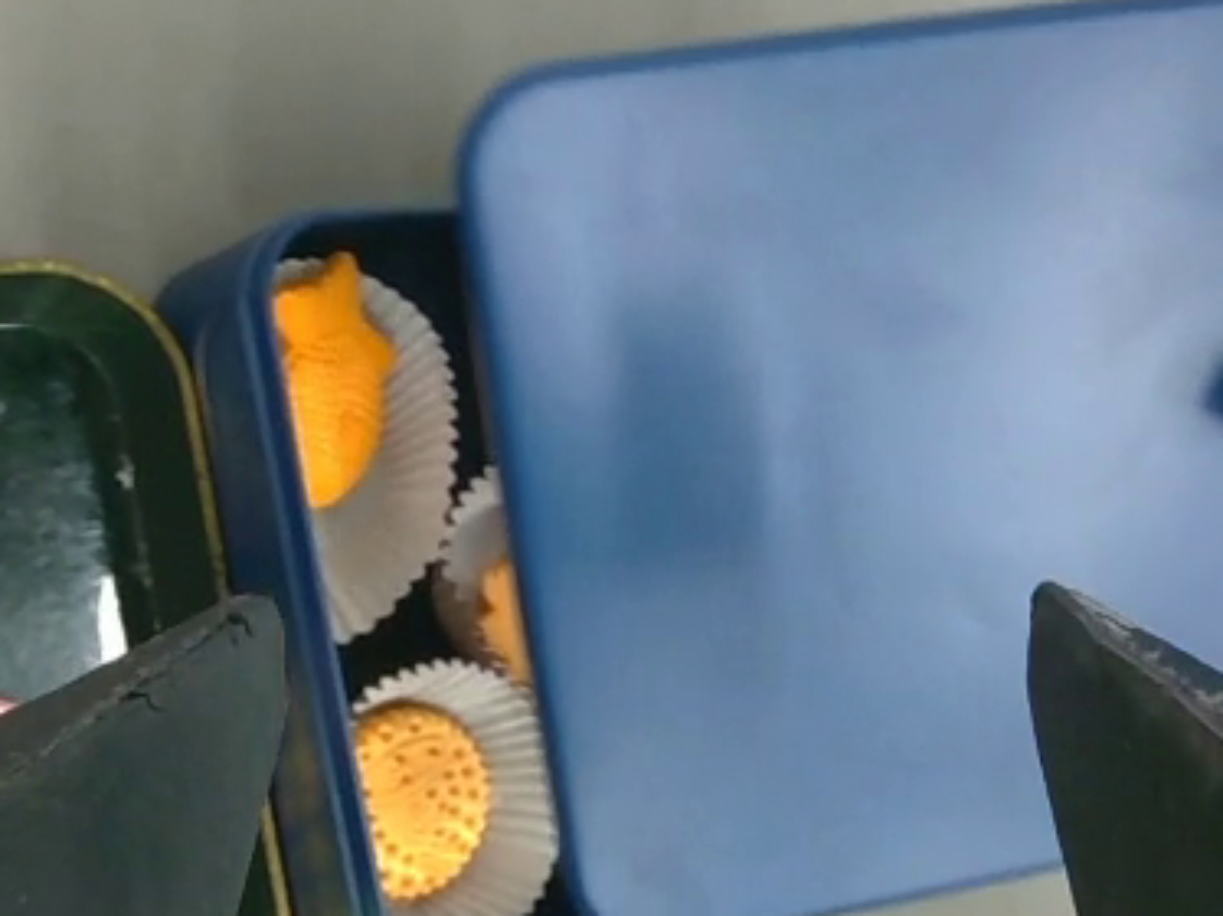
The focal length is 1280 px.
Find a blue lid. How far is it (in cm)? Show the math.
Location: (874, 325)
Edge pixels: (887, 26), (993, 877)
Size in the image = √((993 − 887)² + (877 − 26)²) = 858 px
Real size ≈ 17.5 cm
Distance from the camera = focal length × real size / size in the image = 1280 × 17.5 / 858 = 26.1 cm
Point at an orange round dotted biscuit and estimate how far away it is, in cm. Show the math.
Location: (416, 757)
Edge pixels: (411, 704), (445, 884)
Size in the image = √((445 − 411)² + (884 − 704)²) = 183 px
Real size ≈ 4.7 cm
Distance from the camera = focal length × real size / size in the image = 1280 × 4.7 / 183 = 32.9 cm
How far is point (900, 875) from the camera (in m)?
0.267
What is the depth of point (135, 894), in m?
0.108
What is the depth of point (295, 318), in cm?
30.7
